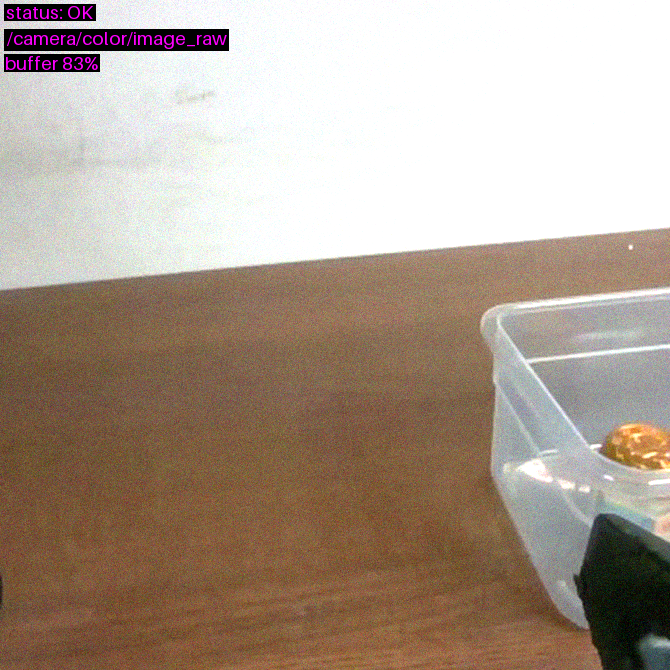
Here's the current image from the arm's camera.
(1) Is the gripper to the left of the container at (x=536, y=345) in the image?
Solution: Yes
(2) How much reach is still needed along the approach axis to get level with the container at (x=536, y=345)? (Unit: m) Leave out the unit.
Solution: 0.21
